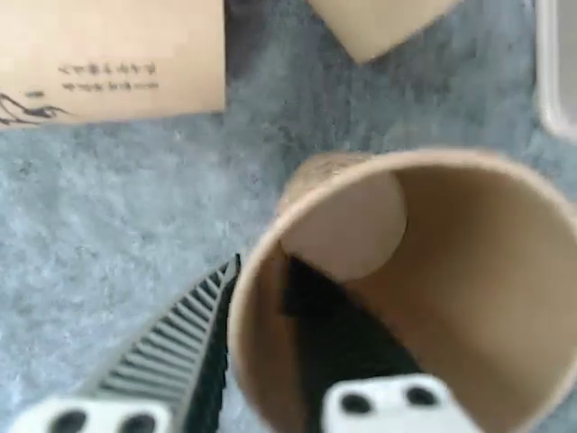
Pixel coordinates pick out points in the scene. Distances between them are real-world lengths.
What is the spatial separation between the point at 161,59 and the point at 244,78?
0.053 meters

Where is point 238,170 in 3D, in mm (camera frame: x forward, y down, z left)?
(158, -18, 19)

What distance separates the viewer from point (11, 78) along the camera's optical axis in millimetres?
98

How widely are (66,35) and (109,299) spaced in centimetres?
10.6

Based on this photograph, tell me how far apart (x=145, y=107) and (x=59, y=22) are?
0.027 meters

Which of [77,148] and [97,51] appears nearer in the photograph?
[97,51]

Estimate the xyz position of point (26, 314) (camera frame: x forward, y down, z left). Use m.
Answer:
(0.168, 0.039, 0.107)

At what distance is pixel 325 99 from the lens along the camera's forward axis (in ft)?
0.503

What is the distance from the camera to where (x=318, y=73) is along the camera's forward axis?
152 millimetres

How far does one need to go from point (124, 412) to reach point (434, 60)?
0.484 feet

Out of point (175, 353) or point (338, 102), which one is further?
point (338, 102)

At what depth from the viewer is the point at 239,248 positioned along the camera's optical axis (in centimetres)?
16.3

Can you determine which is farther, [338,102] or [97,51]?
[338,102]

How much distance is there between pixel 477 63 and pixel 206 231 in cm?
12.1

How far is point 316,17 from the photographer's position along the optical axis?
14.8 cm

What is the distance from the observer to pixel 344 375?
84 mm

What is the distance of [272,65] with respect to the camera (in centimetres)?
15.1

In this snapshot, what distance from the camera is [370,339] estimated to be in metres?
0.095

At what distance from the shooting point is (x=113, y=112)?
0.367 feet

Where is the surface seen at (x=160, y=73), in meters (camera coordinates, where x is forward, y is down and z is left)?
(0.104, -0.037, 0.032)

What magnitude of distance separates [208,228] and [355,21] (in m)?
0.092
